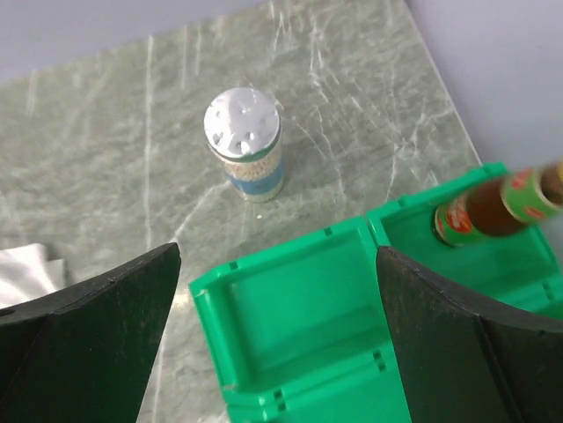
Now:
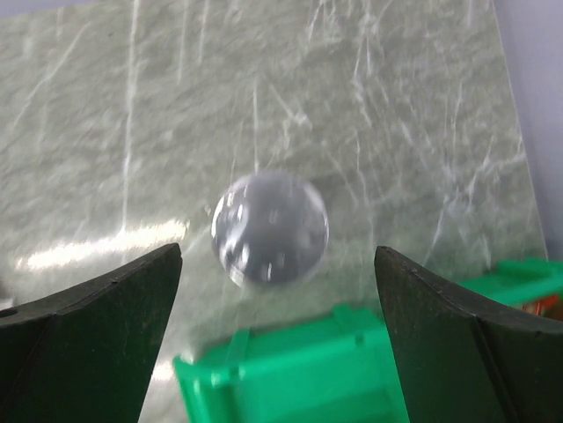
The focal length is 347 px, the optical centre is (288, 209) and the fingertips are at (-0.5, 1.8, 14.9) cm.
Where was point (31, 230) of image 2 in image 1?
[78, 205]
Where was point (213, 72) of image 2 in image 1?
[207, 79]
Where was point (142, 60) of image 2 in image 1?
[156, 77]
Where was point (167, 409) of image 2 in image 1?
[188, 337]
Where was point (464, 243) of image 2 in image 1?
[417, 180]
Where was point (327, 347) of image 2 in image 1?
[303, 239]
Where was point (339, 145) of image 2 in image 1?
[305, 118]
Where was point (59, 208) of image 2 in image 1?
[98, 187]
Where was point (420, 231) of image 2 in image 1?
[379, 174]
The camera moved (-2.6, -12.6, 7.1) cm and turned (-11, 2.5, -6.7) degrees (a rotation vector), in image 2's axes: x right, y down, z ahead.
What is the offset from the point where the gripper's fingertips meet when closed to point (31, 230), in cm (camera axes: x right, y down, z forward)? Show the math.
Match in image 1: (78, 205)
Lens distortion: small
With the camera's turn undone = (78, 205) rotated by (11, -2.5, 6.7) degrees = (56, 109)
Disparity in y = 109 - 230 = -121 px
Pixels from centre = 109 - 209 = -100 px
Depth = (focal length · move down - pixels from centre · move ahead) / disparity = (347 · (-12.6) - (-100) · 7.1) / (-121) = (-4372.2 - (-710)) / (-121) = -3662.2 / (-121) = 30.3 cm
Right of the camera ≈ -22.8 cm
Down from the camera ≈ 1.8 cm
From the fingertips = (right, down, depth) - fingertips = (-22.8, 1.8, 30.3) - (-0.5, 1.8, 14.9) = (-22.3, 0.0, 15.4) cm
If I closed now, would that point be between the fingertips? no
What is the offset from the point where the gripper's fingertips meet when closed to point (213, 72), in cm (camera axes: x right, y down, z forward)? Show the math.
Match in image 1: (207, 79)
Lens distortion: small
With the camera's turn undone = (207, 79) rotated by (11, -2.5, 6.7) degrees = (203, -17)
Disparity in y = -17 - 72 = -89 px
Pixels from centre = -17 - 209 = -226 px
Depth = (focal length · move down - pixels from centre · move ahead) / disparity = (347 · (-12.6) - (-226) · 7.1) / (-89) = (-4372.2 - (-1604.6)) / (-89) = -2767.6 / (-89) = 31.1 cm
Right of the camera = (x - centre x) · depth / focal length = (213 - 288) · 31.1 / 347 = -6.7 cm
Down from the camera = (y - centre y) · depth / focal length = (72 - 209) · 31.1 / 347 = -12.3 cm
From the fingertips = (right, down, depth) - fingertips = (-6.7, -12.3, 31.1) - (-0.5, 1.8, 14.9) = (-6.2, -14.1, 16.2) cm
If I closed now, would that point be between the fingertips? no
